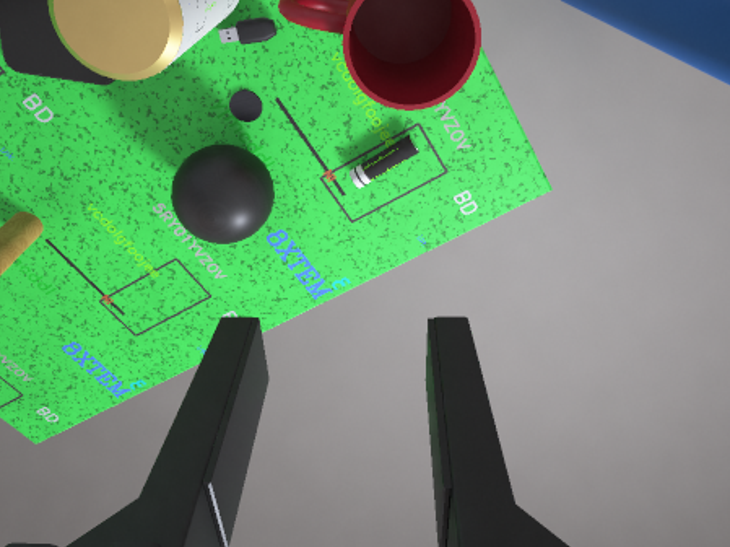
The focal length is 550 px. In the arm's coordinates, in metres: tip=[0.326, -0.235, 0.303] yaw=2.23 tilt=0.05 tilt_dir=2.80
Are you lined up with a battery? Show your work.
Battery: pixel (384, 161)
Where the gripper would land: (357, 51)
Offset right in the picture ≈ 0.016 m
Offset up in the picture ≈ -0.073 m
Picture right, in the arm's axes = (cos(yaw), sin(yaw)) = (cos(2.23), sin(2.23)) = (-0.612, 0.790)
Picture up, in the arm's axes = (-sin(yaw), cos(yaw)) = (-0.790, -0.612)
Move = offset right × picture right + offset up × picture up = 0.016 × (-0.612, 0.790) + (-0.073) × (-0.790, -0.612) = (0.048, 0.057) m
New position = tip + move = (0.326, -0.235) + (0.048, 0.057) = (0.374, -0.178) m
Length of the move = √(0.048² + 0.057²) = 0.075 m
Lined up (within 0.02 m)? 0.075 ≥ 0.02, so no
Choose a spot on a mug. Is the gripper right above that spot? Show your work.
Mug: pixel (399, 31)
Where the gripper would land: (357, 51)
Offset right in the picture ≈ 0.026 m
Offset up in the picture ≈ 0.013 m
Picture right, in the arm's axes = (cos(yaw), sin(yaw)) = (cos(2.23), sin(2.23)) = (-0.612, 0.790)
Picture up, in the arm's axes = (-sin(yaw), cos(yaw)) = (-0.790, -0.612)
Move = offset right × picture right + offset up × picture up = 0.026 × (-0.612, 0.790) + 0.013 × (-0.790, -0.612) = (-0.026, 0.013) m
New position = tip + move = (0.326, -0.235) + (-0.026, 0.013) = (0.300, -0.222) m
Length of the move = √((-0.026)² + 0.013²) = 0.029 m
Lined up (within 0.02 m)? 0.029 ≥ 0.02, so no
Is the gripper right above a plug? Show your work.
Plug: pixel (249, 31)
Where the gripper would land: (357, 51)
Offset right in the picture ≈ -0.066 m
Offset up in the picture ≈ 0.017 m
Picture right, in the arm's axes = (cos(yaw), sin(yaw)) = (cos(2.23), sin(2.23)) = (-0.612, 0.790)
Picture up, in the arm's axes = (-sin(yaw), cos(yaw)) = (-0.790, -0.612)
Move = offset right × picture right + offset up × picture up = -0.066 × (-0.612, 0.790) + 0.017 × (-0.790, -0.612) = (0.027, -0.063) m
New position = tip + move = (0.326, -0.235) + (0.027, -0.063) = (0.353, -0.298) m
Length of the move = √(0.027² + (-0.063)²) = 0.069 m
Lined up (within 0.02 m)? 0.069 ≥ 0.02, so no
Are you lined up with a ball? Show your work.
Ball: pixel (221, 194)
Where the gripper would land: (357, 51)
Offset right in the picture ≈ -0.085 m
Offset up in the picture ≈ -0.069 m
Picture right, in the arm's axes = (cos(yaw), sin(yaw)) = (cos(2.23), sin(2.23)) = (-0.612, 0.790)
Picture up, in the arm's axes = (-sin(yaw), cos(yaw)) = (-0.790, -0.612)
Move = offset right × picture right + offset up × picture up = -0.085 × (-0.612, 0.790) + (-0.069) × (-0.790, -0.612) = (0.107, -0.025) m
New position = tip + move = (0.326, -0.235) + (0.107, -0.025) = (0.433, -0.260) m
Length of the move = √(0.107² + (-0.025)²) = 0.110 m
Lined up (within 0.02 m)? 0.110 ≥ 0.02, so no
